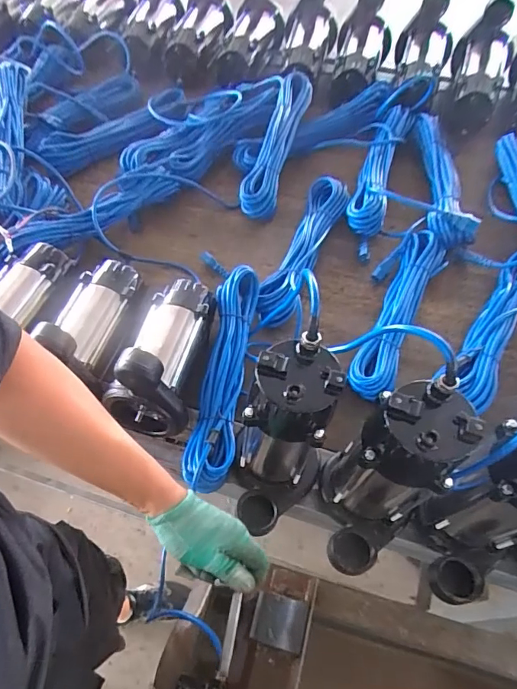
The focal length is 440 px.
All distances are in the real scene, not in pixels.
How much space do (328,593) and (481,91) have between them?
99.3 centimetres

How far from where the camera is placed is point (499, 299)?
2.650ft

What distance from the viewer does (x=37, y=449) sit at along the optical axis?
40.2 cm

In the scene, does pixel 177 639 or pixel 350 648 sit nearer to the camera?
pixel 177 639

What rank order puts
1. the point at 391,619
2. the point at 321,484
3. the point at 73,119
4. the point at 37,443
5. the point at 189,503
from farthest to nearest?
the point at 73,119 → the point at 321,484 → the point at 391,619 → the point at 189,503 → the point at 37,443

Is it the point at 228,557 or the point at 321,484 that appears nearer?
the point at 228,557

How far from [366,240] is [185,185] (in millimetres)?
357

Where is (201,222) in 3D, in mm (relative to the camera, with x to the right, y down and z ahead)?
(-120, -227, 931)

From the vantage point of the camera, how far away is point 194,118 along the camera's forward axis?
39.42 inches

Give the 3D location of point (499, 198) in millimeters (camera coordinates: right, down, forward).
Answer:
(467, -268, 1020)

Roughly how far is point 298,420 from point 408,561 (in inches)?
40.74

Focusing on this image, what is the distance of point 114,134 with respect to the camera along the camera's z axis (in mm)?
1003

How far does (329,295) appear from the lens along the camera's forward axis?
0.829 m

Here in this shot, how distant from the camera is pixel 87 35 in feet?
3.938

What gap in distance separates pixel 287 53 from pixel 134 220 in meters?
0.514

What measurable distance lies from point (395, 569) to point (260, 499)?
0.875m

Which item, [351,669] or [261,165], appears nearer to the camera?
[351,669]

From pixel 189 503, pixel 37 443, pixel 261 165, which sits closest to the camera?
pixel 37 443

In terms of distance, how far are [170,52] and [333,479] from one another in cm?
104.1

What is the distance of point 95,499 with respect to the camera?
116.6 centimetres

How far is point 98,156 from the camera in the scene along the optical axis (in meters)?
1.021

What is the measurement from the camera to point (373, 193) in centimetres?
87.3

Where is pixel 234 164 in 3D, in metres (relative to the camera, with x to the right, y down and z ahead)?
(-0.057, -0.343, 0.972)
